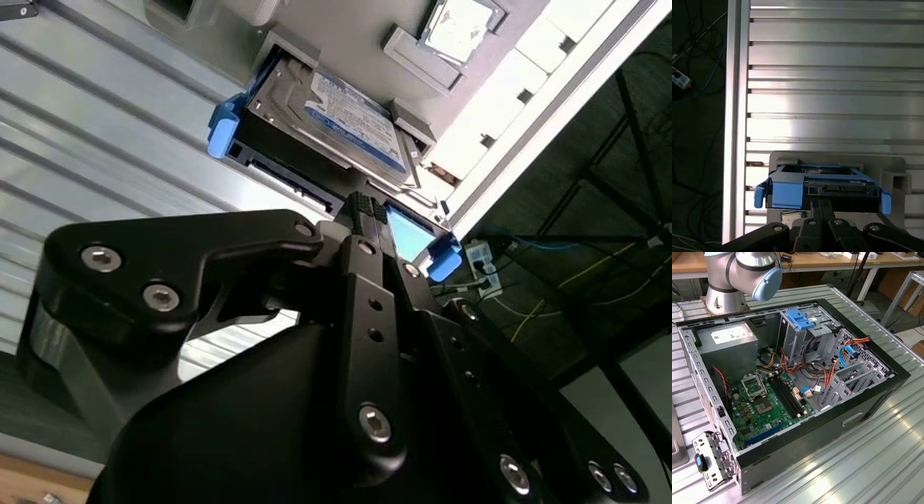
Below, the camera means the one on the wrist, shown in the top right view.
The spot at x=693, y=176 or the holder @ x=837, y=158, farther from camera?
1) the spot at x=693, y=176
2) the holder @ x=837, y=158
1) the spot at x=693, y=176
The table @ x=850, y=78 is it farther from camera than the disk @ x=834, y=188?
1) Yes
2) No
1) Yes
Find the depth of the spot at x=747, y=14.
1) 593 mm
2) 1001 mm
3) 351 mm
3) 351 mm
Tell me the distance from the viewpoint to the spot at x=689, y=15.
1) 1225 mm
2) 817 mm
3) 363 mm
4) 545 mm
1) 1225 mm
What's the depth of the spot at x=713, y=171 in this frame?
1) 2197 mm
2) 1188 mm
2) 1188 mm
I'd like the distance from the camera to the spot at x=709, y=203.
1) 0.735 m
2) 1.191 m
2) 1.191 m
